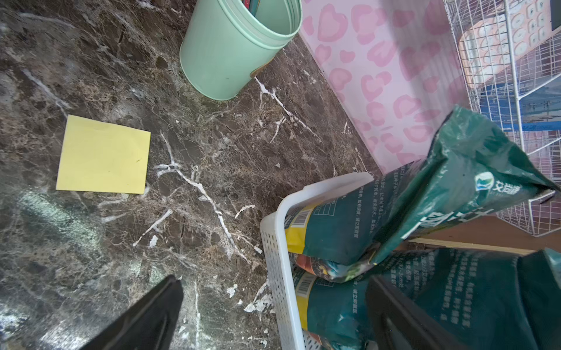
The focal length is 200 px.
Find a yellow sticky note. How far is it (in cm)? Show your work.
Position in the image: (104, 156)
Endpoints: (99, 191), (109, 123)
Size in the image = sqrt((109 - 99)**2 + (191 - 123)**2) = 69 px
Real size ~ 7.7 cm
Distance = focal length * real size / size in the image = 200 * 7.7 / 69 = 22.3 cm
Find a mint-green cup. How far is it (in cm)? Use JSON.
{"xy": [232, 41], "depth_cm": 21.8}
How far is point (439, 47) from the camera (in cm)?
39.5
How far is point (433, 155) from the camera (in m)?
0.118
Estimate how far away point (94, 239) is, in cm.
21.8
